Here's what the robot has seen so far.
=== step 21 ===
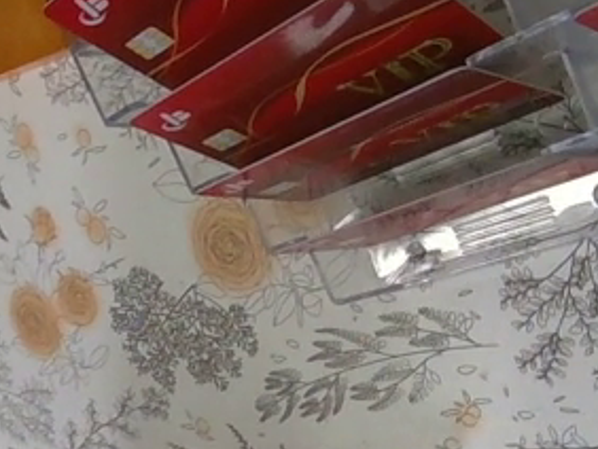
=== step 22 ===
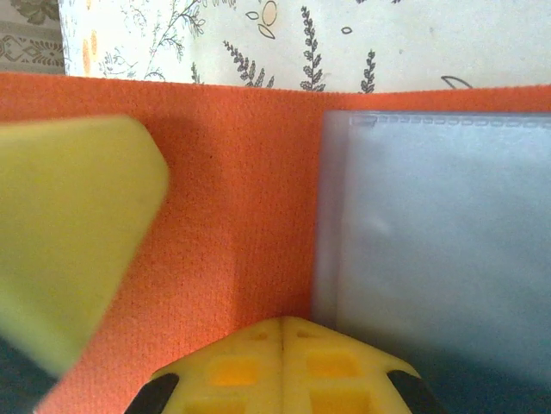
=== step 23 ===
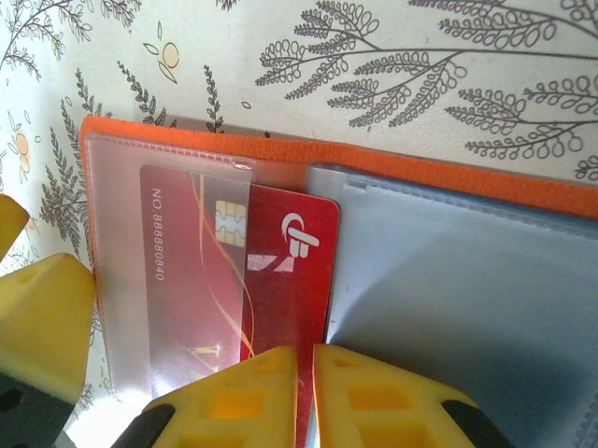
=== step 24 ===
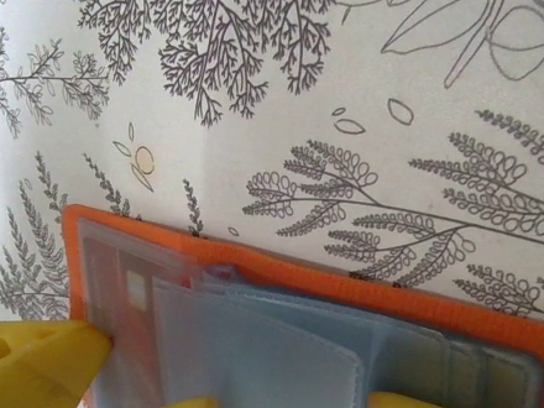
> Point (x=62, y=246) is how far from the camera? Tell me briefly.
Around 168 millimeters.
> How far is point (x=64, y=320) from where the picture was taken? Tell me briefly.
Somewhere near 150 millimeters.
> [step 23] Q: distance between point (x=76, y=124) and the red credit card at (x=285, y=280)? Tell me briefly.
120 millimeters
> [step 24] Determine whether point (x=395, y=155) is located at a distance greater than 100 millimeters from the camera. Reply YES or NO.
NO
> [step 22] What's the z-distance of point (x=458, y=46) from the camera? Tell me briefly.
I'd estimate 63 millimeters.
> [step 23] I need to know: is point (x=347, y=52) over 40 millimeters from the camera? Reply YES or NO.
YES
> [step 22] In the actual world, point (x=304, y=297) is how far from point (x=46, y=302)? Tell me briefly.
Best guess: 60 millimeters.
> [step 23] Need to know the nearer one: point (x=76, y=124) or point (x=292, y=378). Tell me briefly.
Point (x=292, y=378) is closest.
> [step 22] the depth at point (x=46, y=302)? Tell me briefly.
Somewhere near 45 millimeters.
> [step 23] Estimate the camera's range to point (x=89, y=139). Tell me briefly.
Depth: 109 millimeters.
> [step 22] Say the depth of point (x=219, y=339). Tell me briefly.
77 millimeters.
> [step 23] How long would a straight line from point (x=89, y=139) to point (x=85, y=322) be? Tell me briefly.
Just about 56 millimeters.
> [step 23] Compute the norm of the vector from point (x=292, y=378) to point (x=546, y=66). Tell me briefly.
Around 73 millimeters.
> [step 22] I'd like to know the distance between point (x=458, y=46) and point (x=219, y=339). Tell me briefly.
78 millimeters or so.
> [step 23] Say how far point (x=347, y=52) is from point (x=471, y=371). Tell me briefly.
It comes to 73 millimeters.
